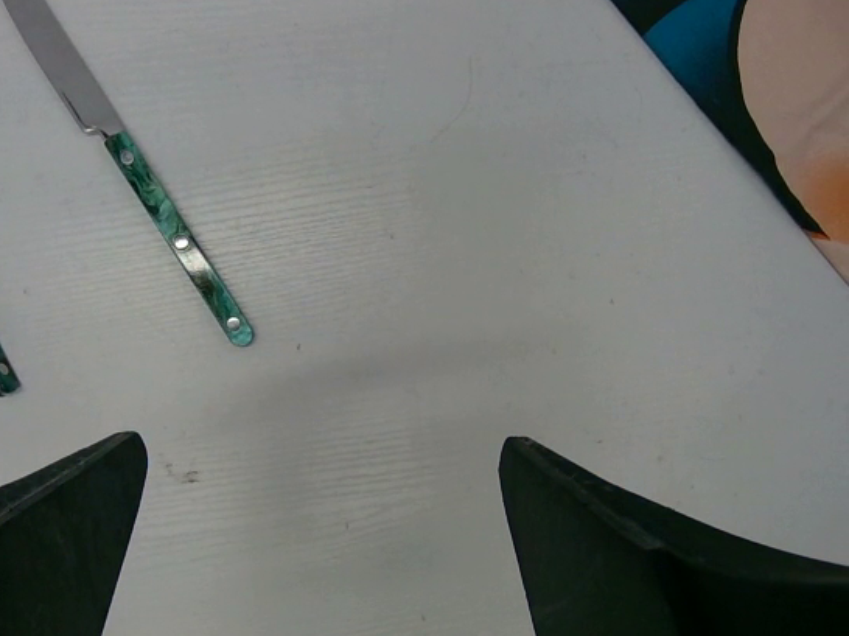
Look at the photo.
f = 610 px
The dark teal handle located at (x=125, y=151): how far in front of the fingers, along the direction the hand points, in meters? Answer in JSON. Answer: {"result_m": 0.178}
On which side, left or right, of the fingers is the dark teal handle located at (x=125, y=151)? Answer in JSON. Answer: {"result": "left"}
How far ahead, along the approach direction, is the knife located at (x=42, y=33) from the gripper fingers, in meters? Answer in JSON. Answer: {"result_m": 0.218}
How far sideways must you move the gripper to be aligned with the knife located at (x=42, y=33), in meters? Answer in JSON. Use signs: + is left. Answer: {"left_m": 0.136}
